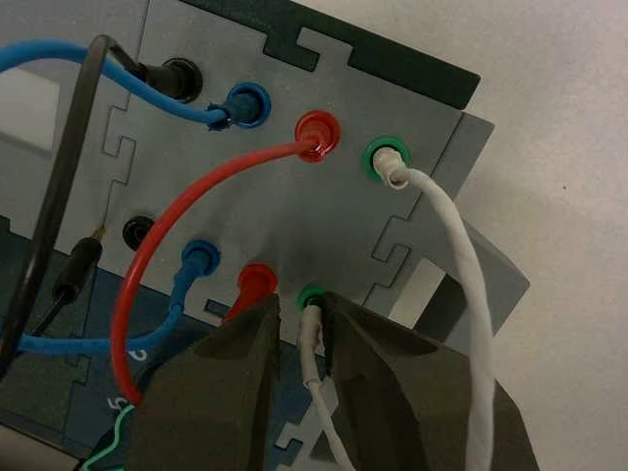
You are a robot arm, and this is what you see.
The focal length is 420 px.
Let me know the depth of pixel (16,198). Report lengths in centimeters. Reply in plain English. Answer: Looking through the camera, pixel (16,198) is about 13.5 cm away.
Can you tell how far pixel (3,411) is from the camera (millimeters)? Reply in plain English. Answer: Seen from the camera, pixel (3,411) lies at a depth of 176 mm.
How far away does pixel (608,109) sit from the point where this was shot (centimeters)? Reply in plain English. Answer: Pixel (608,109) appears at a camera distance of 19.0 cm.
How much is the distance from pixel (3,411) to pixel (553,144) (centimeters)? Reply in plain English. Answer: As the crow flies, pixel (3,411) to pixel (553,144) is 27.7 cm.
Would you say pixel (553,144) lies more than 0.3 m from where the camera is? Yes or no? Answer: no
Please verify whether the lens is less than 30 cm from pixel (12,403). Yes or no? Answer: yes
